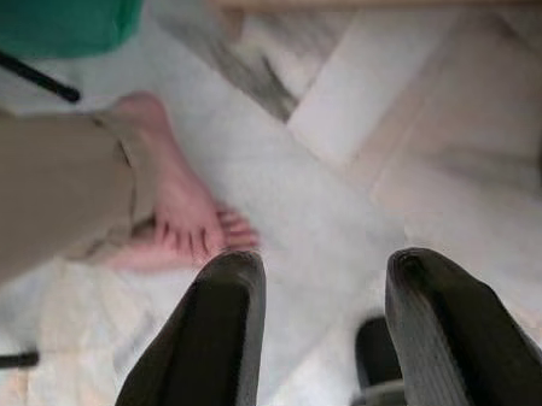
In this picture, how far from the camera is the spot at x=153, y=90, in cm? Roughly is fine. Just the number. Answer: 78
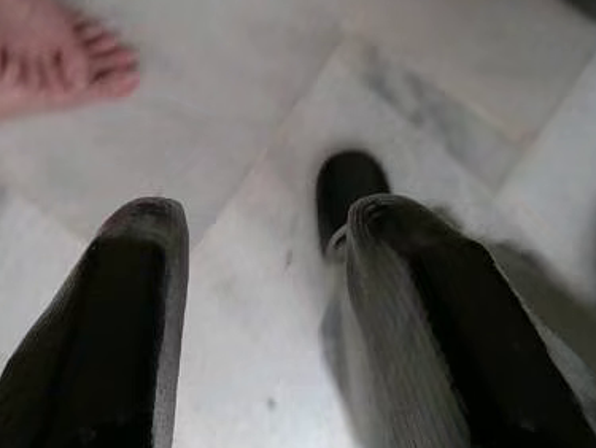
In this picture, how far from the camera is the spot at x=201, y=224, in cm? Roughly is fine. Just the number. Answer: 65
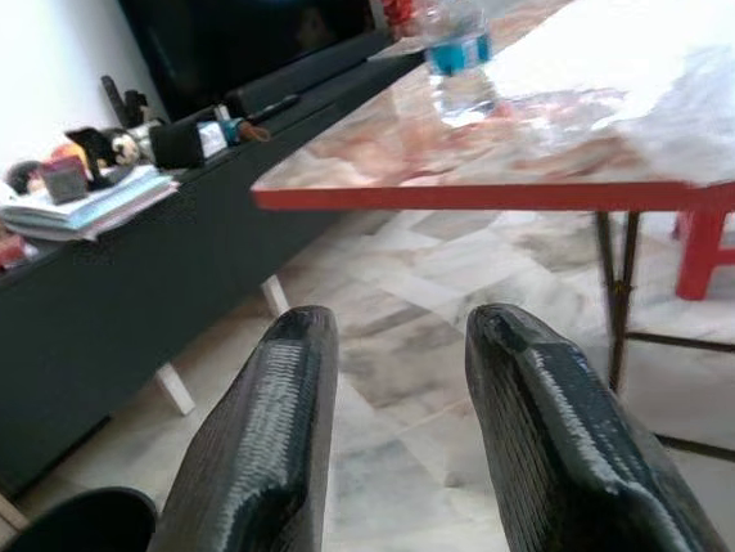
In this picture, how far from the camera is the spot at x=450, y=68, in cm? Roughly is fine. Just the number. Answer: 43
